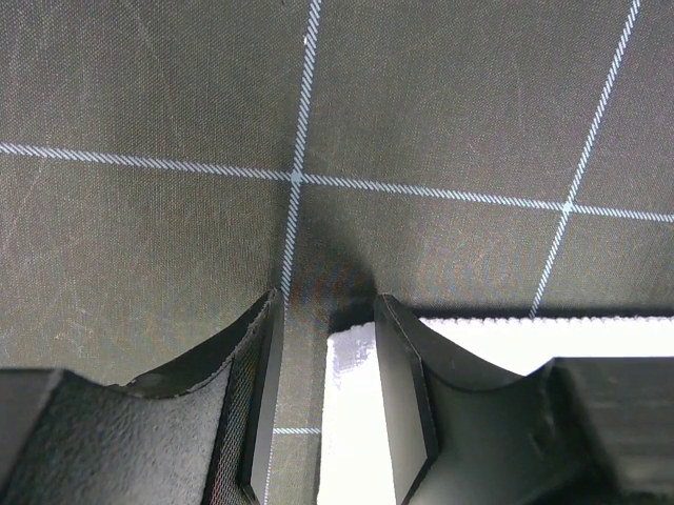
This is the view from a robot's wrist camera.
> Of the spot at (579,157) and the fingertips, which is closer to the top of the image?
the spot at (579,157)
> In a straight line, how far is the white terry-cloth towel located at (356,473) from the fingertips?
93 millimetres
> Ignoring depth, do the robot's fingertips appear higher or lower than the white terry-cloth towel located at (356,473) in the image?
higher
